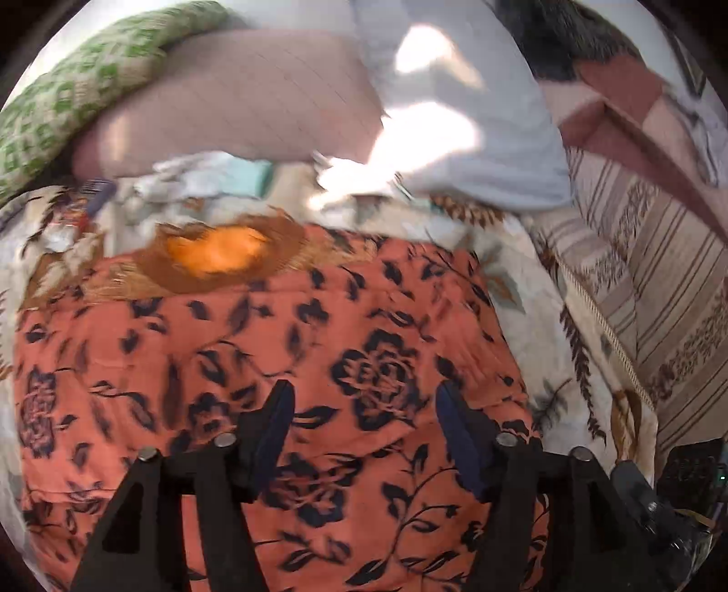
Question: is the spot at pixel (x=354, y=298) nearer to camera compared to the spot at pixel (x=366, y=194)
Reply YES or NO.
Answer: YES.

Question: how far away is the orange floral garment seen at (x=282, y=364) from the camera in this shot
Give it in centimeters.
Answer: 18.5

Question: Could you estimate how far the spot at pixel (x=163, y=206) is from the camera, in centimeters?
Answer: 24.6

